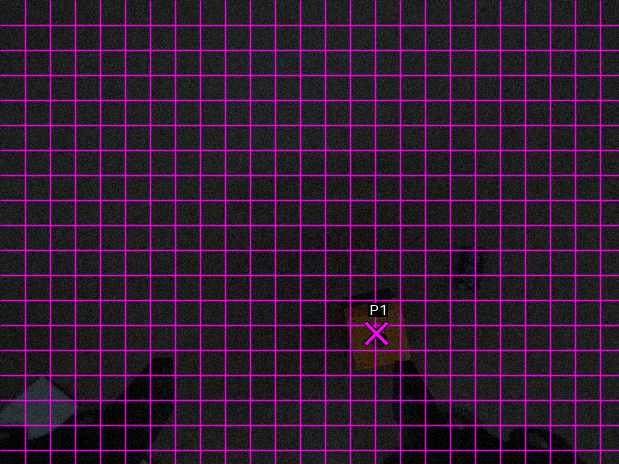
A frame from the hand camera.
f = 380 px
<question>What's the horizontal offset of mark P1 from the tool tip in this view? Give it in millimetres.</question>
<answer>Lining my fingers up with mark P1 takes a sideways move of 100 mm to the right.</answer>
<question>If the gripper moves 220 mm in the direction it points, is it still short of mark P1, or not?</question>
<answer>Yes.</answer>
